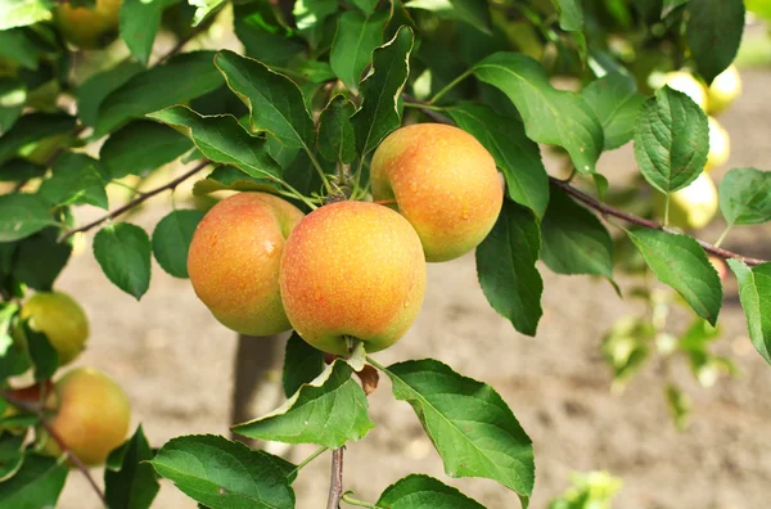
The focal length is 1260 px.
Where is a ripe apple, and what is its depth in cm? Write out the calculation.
Position in the image: (352, 276)
Edge pixels: (328, 352), (377, 205)
Apparent size = sqrt((377 - 328)**2 + (352 - 205)**2) = 155 px
Physical size ~ 6.9 cm
Depth = focal length * physical size / apparent size = 1260 * 6.9 / 155 = 56.1 cm
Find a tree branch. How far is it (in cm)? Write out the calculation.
Position in the image: (608, 208)
Edge pixels: (402, 98), (765, 262)
Apparent size = sqrt((765 - 402)**2 + (262 - 98)**2) = 398 px
Physical size ~ 21.6 cm
Depth = focal length * physical size / apparent size = 1260 * 21.6 / 398 = 68.4 cm
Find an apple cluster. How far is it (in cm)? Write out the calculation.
Position in the image: (350, 244)
Edge pixels: (208, 306), (499, 180)
Apparent size = sqrt((499 - 208)**2 + (306 - 180)**2) = 317 px
Physical size ~ 14.9 cm
Depth = focal length * physical size / apparent size = 1260 * 14.9 / 317 = 59.2 cm
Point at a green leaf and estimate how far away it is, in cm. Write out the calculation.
Position in the image: (467, 424)
Edge pixels: (400, 363), (532, 485)
Apparent size = sqrt((532 - 400)**2 + (485 - 363)**2) = 180 px
Physical size ~ 8.4 cm
Depth = focal length * physical size / apparent size = 1260 * 8.4 / 180 = 58.8 cm
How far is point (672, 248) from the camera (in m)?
0.651
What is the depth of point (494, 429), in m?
0.589
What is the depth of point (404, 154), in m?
0.613
